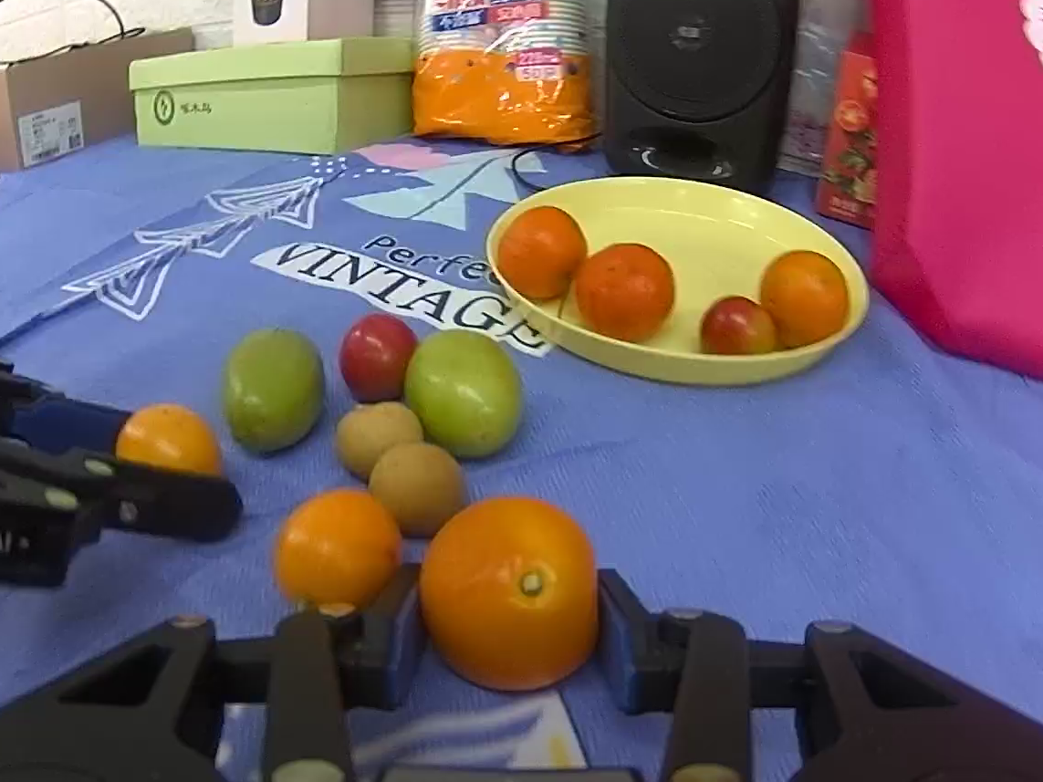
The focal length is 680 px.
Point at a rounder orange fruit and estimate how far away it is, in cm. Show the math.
Location: (509, 590)
Endpoints: (421, 596), (597, 592)
Apparent size = sqrt((597 - 421)^2 + (596 - 592)^2) = 176 px
True size: about 3.2 cm
Depth = focal length * true size / apparent size = 680 * 3.2 / 176 = 12.4 cm
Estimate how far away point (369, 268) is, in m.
0.324
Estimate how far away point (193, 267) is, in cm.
32.9
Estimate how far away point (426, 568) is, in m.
0.123
